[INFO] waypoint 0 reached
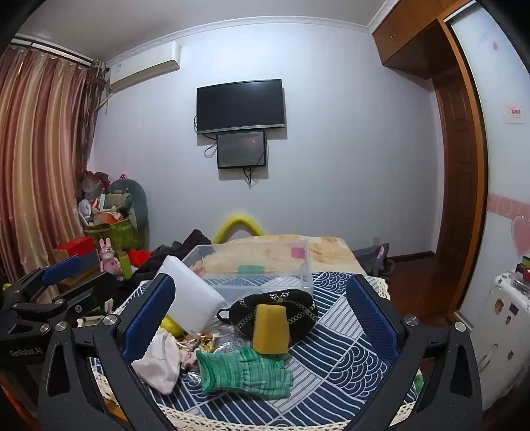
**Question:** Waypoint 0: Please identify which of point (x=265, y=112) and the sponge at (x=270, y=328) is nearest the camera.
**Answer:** The sponge at (x=270, y=328) sits closer.

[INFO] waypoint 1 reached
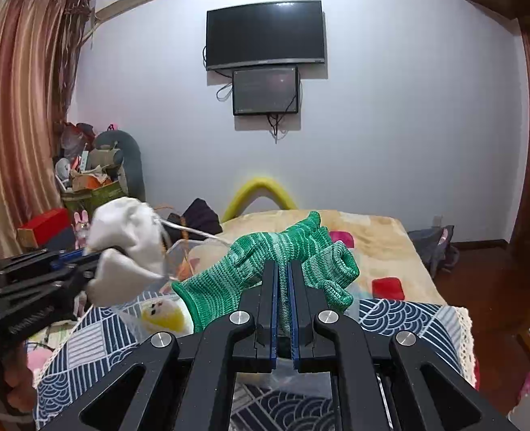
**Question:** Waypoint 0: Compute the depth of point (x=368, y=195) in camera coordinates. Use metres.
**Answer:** It's about 1.63 m away.

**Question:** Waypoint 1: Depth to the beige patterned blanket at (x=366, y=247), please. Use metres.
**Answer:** It's roughly 0.73 m from the lens.

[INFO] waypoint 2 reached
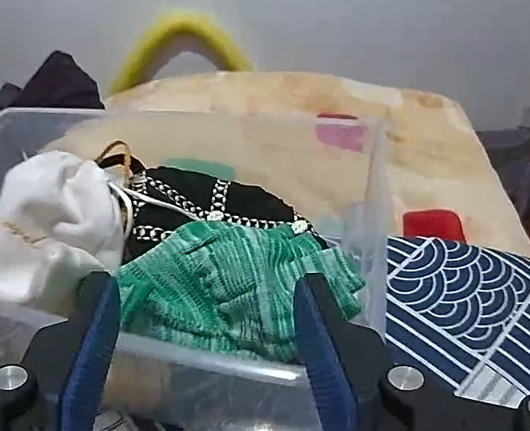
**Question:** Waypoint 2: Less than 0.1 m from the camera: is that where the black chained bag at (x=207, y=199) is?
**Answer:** No

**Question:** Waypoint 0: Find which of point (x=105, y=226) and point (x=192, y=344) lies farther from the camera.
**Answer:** I'd go with point (x=105, y=226).

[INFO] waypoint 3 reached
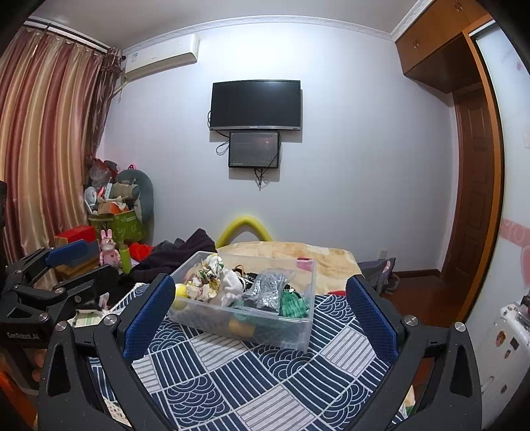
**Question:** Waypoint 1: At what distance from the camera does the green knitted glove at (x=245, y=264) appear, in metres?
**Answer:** 0.13 m, roughly.

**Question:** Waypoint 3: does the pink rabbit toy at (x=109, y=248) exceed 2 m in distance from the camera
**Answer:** No

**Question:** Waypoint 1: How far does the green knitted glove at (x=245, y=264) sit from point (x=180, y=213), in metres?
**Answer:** Close to 1.77 m.

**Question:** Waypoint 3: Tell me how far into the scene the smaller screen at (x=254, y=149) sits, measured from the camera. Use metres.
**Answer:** Depth: 1.50 m.

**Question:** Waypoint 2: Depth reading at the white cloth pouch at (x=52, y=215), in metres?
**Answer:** Around 0.20 m.

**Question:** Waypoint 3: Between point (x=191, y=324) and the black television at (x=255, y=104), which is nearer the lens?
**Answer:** Point (x=191, y=324) is nearer the lens.

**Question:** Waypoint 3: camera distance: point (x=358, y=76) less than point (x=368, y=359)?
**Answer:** No

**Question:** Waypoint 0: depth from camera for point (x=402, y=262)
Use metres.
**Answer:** Around 1.77 m.

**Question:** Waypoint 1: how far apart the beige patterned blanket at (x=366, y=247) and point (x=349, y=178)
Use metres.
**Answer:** About 0.87 m.

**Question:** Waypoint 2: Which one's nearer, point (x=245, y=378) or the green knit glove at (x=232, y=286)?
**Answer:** point (x=245, y=378)

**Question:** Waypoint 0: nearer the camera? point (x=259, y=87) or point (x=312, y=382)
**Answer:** Point (x=312, y=382).

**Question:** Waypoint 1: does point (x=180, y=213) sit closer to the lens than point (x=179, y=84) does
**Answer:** No

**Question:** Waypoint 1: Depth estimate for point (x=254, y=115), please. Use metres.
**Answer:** 1.46 m, roughly.

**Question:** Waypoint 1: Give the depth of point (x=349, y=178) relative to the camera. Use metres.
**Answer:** Point (x=349, y=178) sits about 1.50 m away.

